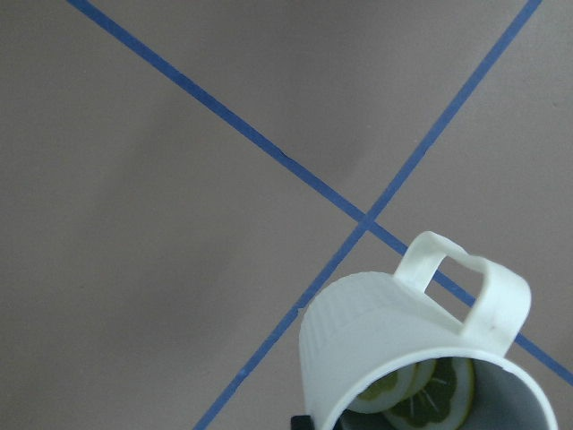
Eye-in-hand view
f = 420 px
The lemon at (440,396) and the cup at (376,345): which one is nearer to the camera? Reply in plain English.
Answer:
When the lemon at (440,396) and the cup at (376,345) are compared by distance to the camera, the closer is the cup.
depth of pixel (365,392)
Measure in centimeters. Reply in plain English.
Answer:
From the viewpoint of this photo, pixel (365,392) is 19.7 centimeters away.
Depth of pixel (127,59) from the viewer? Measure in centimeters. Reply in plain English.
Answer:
The camera is separated from pixel (127,59) by 34.5 centimeters.
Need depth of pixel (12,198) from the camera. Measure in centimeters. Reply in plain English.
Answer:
From where the picture was taken, pixel (12,198) is about 35.7 centimeters away.
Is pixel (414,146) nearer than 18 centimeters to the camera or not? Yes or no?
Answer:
No
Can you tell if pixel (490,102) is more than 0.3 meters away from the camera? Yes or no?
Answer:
Yes
